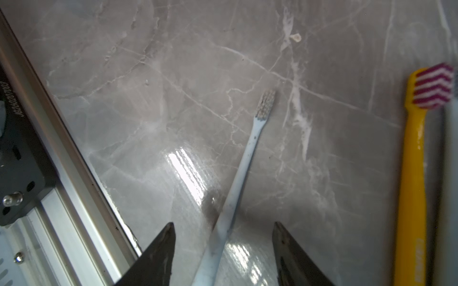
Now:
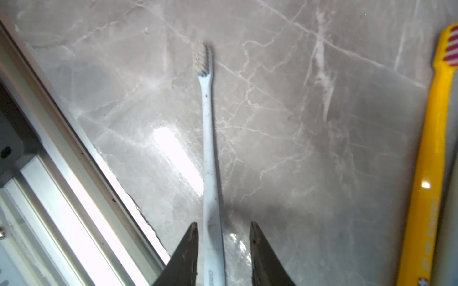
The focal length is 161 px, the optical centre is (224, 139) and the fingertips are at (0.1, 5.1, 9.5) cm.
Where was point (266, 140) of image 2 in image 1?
[250, 177]
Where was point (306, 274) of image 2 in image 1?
out of view
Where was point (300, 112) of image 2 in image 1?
[280, 152]
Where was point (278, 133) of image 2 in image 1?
[261, 171]
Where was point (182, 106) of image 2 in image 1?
[175, 146]
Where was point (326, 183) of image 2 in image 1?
[310, 221]
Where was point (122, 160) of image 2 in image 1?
[123, 194]
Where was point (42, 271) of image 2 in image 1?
out of view
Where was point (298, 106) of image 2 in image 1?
[278, 146]
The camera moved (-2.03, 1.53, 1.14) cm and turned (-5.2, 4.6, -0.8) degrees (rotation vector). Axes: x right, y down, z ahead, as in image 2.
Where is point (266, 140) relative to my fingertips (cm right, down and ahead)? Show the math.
Same point in image 1: (250, 177)
Lens distortion: small
Corrected for the turn = (250, 177) rotated by (5.2, -4.6, 0.8) degrees = (236, 162)
Shift in x = 236 - 266 = -30 px
Pixels from centre = 236 - 224 = 12 px
Depth = (focal length * move right - pixels from centre * move ahead) / shift = (161 * (-2.03) - 12 * 1.14) / (-30) = (-326.83 - 13.68) / (-30) = -340.51 / (-30) = 11.4 cm
Right of the camera = (x - centre x) * depth / focal length = (266 - 224) * 11.4 / 161 = 3.0 cm
Down from the camera = (y - centre y) * depth / focal length = (140 - 139) * 11.4 / 161 = 0.1 cm
Offset = (right, down, depth) - fingertips = (3.0, 0.1, 11.4) - (0.1, 5.1, 9.5) = (2.9, -5.0, 1.9) cm
Would the fingertips close on that exact spot? no
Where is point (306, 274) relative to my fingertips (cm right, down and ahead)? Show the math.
Same point in image 1: out of view, so can't triangulate
Depth ~ 11.3 cm
Right of the camera ~ 5.8 cm
Down from the camera ~ 8.9 cm
Offset = (right, down, depth) - fingertips = (5.8, 8.9, 11.3) - (0.1, 5.1, 9.5) = (5.7, 3.8, 1.8) cm
Would the fingertips close on that exact spot? no
